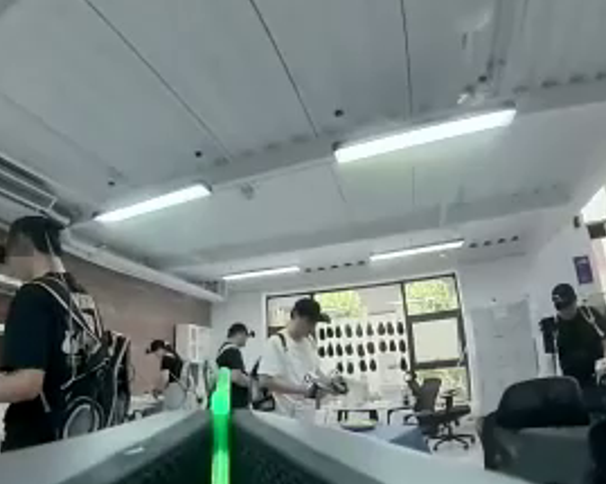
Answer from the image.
the surface at (275,1) distance from lens: 1.58 m
the surface at (32,79) distance from lens: 1.69 m
the surface at (273,192) camera range: 3.57 m
depth to the surface at (16,64): 1.53 m
the surface at (386,307) depth from viewpoint: 5.90 m
shallower of the surface at (179,115) and the surface at (492,253): The surface at (179,115)
